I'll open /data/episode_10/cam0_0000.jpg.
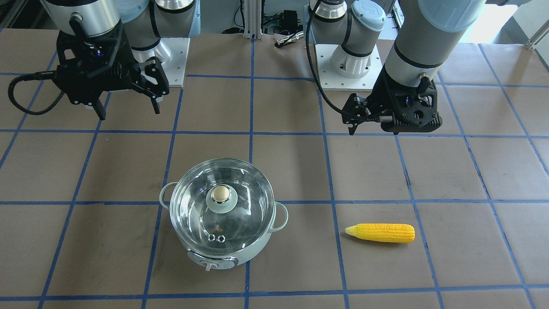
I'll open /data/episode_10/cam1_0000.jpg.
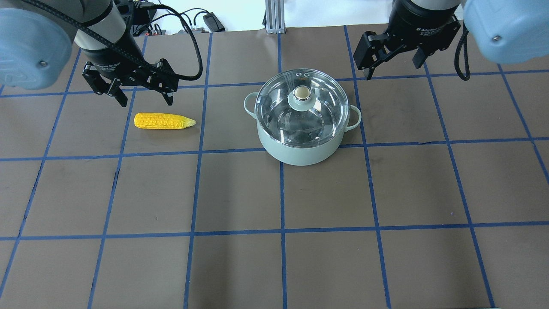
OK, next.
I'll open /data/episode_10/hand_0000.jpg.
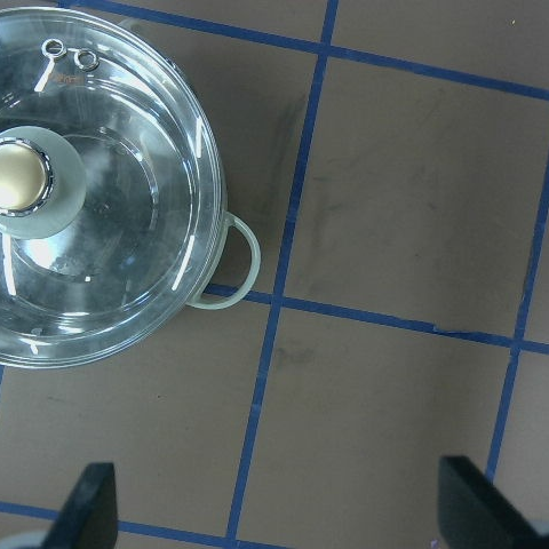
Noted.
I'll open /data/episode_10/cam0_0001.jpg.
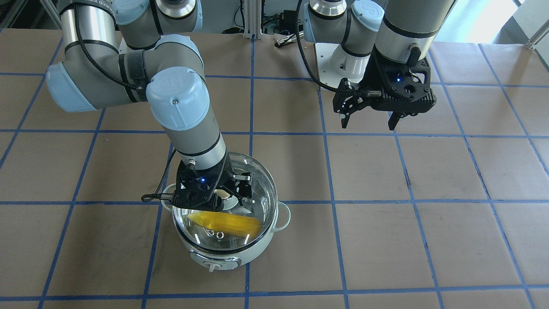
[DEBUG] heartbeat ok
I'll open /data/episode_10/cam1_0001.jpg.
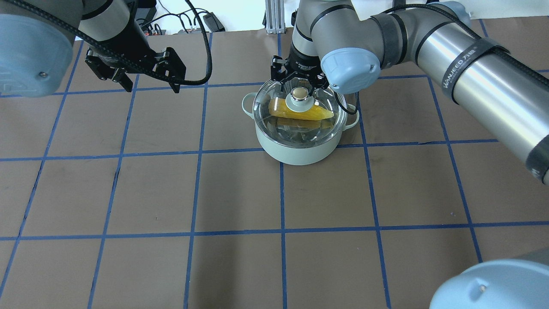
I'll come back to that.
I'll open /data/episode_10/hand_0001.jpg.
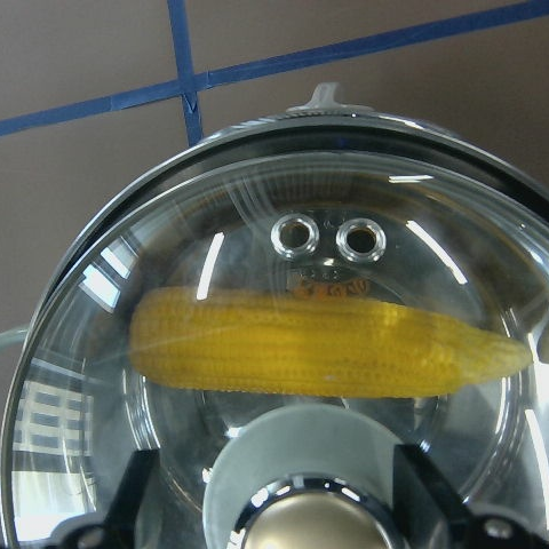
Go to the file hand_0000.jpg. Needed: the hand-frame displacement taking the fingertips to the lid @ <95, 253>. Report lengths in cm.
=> 12.8 cm left / 5.0 cm up / 28.6 cm forward
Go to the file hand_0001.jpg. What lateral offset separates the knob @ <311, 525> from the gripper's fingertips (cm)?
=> 0.8 cm right
